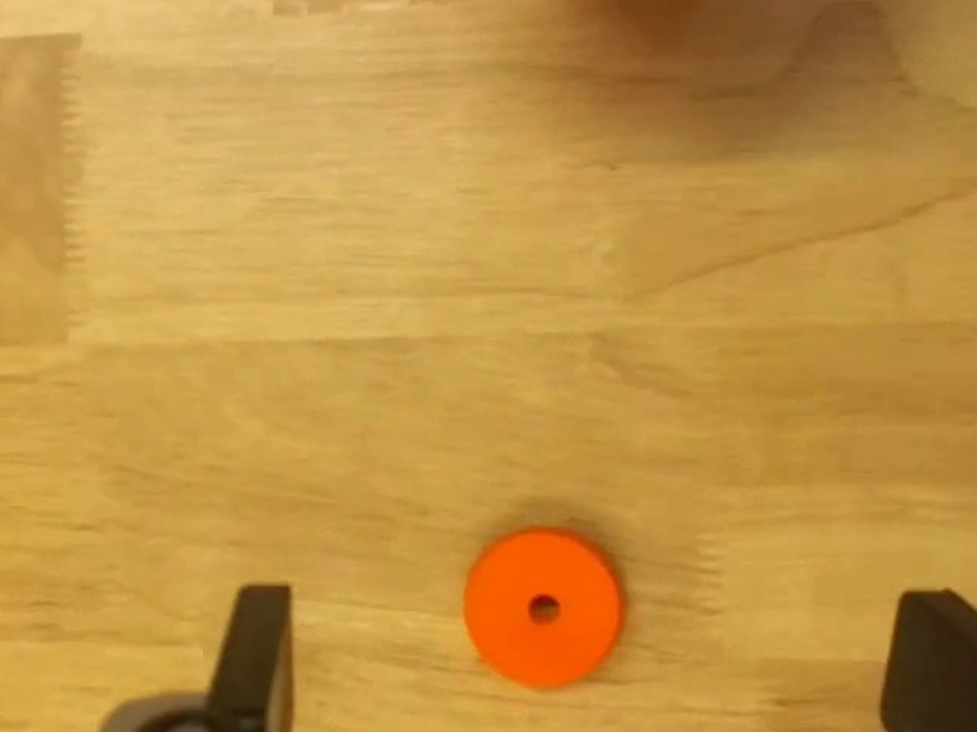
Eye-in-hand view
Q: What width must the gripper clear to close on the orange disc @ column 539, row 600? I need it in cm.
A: 3.6 cm
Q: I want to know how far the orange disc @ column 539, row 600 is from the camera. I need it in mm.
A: 260 mm
